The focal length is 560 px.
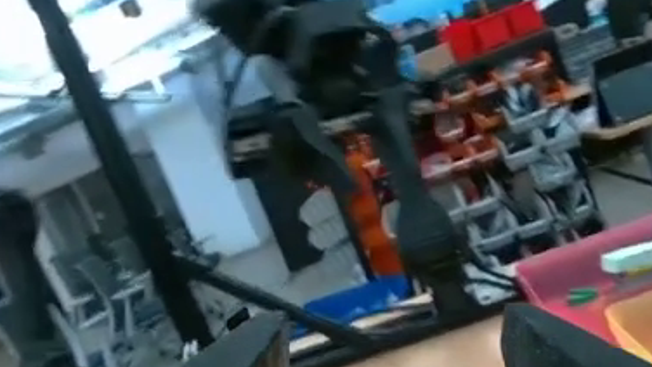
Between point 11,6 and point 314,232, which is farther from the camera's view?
point 11,6

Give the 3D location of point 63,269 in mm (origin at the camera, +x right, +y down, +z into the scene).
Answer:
(-1942, 640, 4137)

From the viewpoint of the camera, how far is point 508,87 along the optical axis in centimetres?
224.7

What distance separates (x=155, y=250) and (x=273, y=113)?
0.435m

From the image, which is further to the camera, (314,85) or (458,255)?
(458,255)

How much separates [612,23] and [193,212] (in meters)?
3.934

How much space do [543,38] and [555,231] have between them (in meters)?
0.785

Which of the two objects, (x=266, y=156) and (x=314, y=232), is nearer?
(x=266, y=156)

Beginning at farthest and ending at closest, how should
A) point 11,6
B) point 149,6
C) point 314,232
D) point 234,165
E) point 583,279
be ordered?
point 149,6 → point 11,6 → point 314,232 → point 583,279 → point 234,165

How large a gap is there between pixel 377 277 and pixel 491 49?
121.1 cm

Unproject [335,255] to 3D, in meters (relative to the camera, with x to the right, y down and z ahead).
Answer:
(0.052, 0.389, 2.979)

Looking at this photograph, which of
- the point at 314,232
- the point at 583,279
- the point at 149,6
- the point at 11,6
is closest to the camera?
the point at 583,279

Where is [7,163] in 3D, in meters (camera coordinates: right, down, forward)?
(-2.807, -0.168, 5.015)

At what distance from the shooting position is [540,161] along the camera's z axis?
224.7 cm

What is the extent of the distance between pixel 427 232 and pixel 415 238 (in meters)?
0.017

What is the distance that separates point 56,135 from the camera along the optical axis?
5.020 metres

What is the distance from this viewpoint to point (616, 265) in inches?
24.36

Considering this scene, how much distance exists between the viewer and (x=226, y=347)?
82 mm

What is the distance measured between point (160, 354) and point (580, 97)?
11.108 feet

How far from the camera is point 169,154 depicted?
5202 mm

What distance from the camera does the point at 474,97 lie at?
230.0 centimetres

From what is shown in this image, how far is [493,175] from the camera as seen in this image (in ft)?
7.749

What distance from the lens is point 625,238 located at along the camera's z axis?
0.677m
